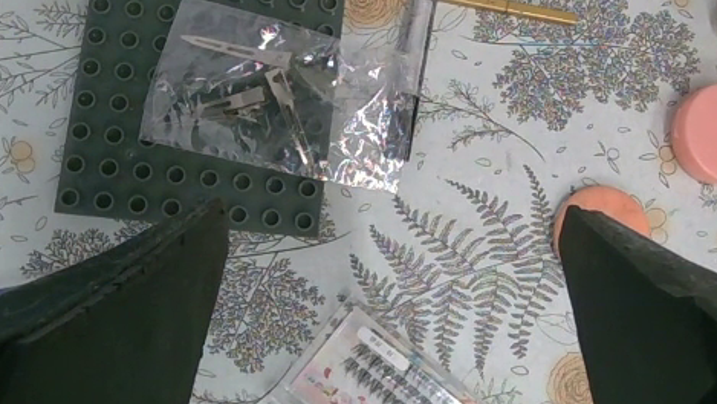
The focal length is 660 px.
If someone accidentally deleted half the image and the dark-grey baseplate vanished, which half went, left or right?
left
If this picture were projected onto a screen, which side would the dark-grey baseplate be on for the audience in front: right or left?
left
